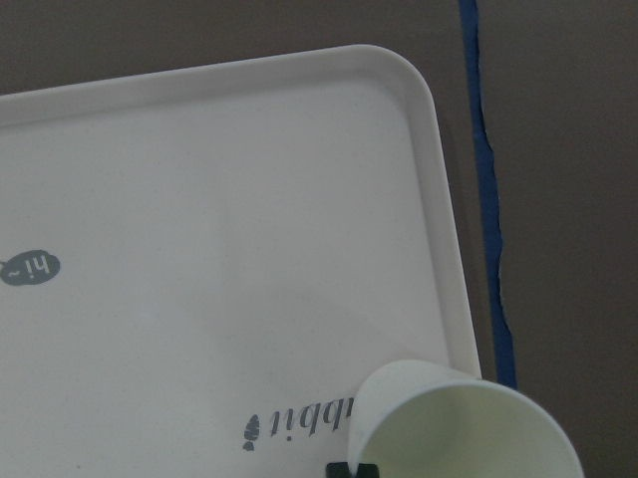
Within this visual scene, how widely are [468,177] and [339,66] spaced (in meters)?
0.09

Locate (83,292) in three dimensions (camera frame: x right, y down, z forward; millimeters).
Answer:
(-113, 24, 222)

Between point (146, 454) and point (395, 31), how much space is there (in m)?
0.24

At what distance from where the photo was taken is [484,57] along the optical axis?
239 millimetres

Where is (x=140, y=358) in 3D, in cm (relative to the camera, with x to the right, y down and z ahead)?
(-8.6, 5.6, 22.2)

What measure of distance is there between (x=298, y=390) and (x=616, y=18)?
25.5cm

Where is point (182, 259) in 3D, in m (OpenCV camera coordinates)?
(-0.066, 0.009, 0.226)

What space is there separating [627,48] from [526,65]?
0.186 feet

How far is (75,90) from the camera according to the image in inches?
8.63

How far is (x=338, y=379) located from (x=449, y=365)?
0.06 meters

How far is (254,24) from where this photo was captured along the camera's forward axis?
0.23 m

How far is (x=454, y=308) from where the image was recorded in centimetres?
22.9

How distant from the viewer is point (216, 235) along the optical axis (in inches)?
8.93

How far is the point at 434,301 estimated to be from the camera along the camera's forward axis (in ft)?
0.76

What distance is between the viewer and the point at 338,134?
9.12 inches

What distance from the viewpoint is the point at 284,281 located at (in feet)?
0.75

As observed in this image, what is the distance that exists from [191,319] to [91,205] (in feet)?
0.24

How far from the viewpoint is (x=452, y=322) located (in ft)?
0.75
